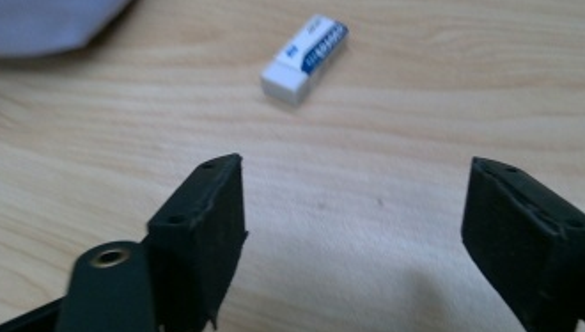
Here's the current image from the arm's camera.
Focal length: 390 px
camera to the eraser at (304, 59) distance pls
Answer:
0.154 meters
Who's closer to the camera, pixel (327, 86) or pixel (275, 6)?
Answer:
pixel (327, 86)
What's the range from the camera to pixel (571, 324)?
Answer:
0.066 meters
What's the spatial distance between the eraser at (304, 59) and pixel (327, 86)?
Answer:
0.015 meters
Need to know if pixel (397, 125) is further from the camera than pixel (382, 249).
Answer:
yep
